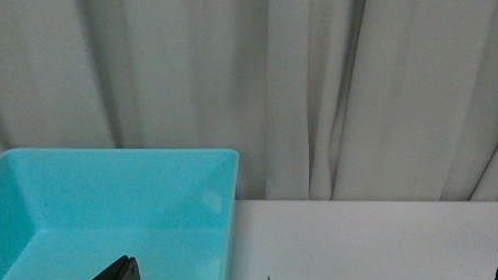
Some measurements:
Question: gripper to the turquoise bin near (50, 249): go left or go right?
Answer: left

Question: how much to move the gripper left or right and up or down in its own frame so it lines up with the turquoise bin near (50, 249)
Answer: 9.6 in left and 9.6 in down

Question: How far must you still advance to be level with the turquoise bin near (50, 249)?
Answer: 11.3 in

